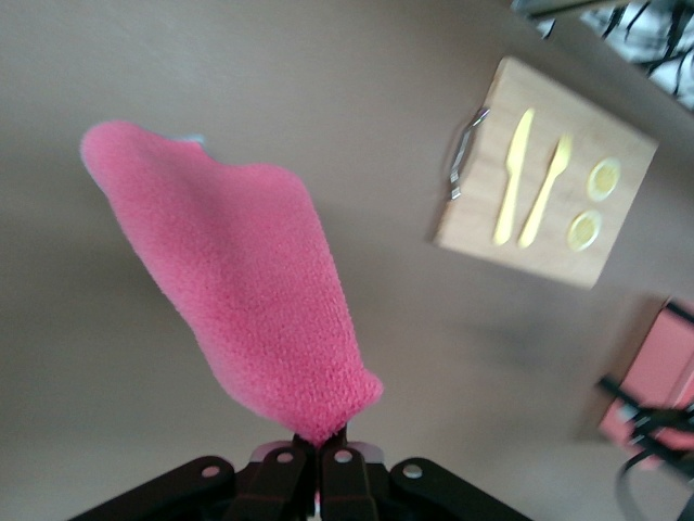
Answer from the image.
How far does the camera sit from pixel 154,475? 0.507 m
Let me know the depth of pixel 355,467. 0.113 m
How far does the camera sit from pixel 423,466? 0.110 m
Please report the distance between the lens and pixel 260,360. 0.134 m
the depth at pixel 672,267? 0.790 m
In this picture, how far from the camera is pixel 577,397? 0.808 m
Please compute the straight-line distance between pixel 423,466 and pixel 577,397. 0.839 m
